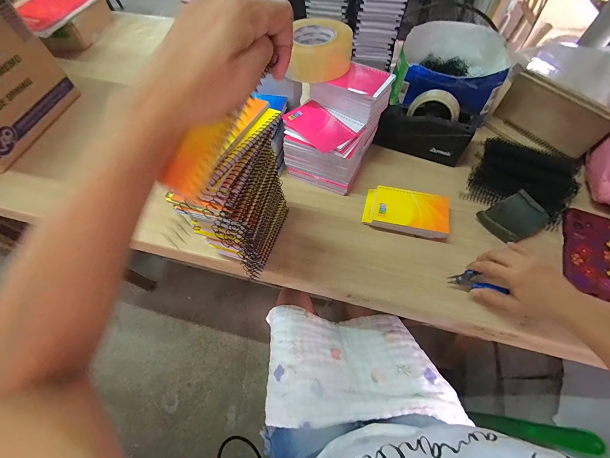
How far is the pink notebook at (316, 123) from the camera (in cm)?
50.4
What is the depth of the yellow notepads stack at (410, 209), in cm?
51.4
